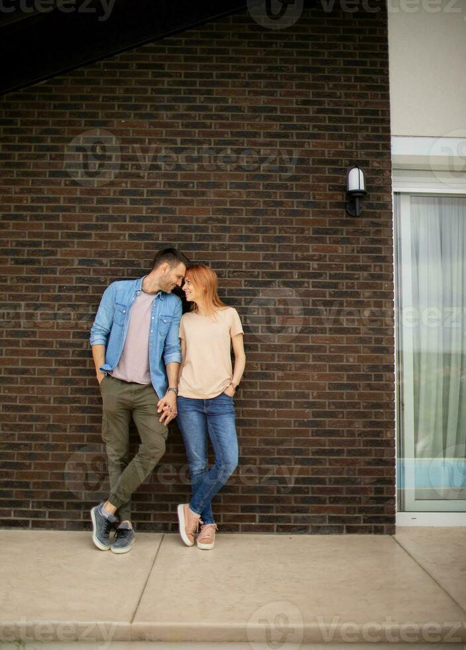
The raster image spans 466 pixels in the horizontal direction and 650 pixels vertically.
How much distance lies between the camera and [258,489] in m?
4.11

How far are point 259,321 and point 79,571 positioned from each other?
209cm

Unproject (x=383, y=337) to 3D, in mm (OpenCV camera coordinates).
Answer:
(1165, 100, 4242)

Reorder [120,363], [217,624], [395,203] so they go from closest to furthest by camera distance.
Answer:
[217,624]
[120,363]
[395,203]

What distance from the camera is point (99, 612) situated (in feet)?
9.06

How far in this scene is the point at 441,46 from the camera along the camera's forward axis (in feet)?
14.8

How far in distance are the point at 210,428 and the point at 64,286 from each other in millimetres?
1588

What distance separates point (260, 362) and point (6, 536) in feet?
7.27

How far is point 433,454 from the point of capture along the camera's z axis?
4.49 m

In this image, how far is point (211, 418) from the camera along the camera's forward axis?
3797 millimetres

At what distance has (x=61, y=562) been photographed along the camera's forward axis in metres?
3.44

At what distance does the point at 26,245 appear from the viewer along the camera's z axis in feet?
14.0

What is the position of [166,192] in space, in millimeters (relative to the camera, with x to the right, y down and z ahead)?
(-523, -1039, 4281)

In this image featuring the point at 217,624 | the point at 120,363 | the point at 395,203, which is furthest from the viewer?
the point at 395,203

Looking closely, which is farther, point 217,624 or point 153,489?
point 153,489

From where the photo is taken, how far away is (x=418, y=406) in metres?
4.51

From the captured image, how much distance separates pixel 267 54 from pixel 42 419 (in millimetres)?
3368

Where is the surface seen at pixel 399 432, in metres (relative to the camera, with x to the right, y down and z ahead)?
(1.36, 0.88, 4.48)

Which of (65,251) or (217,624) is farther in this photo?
(65,251)

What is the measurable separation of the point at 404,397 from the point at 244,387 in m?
1.36

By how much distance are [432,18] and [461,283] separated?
7.21 feet

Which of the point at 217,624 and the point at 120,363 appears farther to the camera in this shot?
the point at 120,363

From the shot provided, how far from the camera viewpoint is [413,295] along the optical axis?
4559 mm
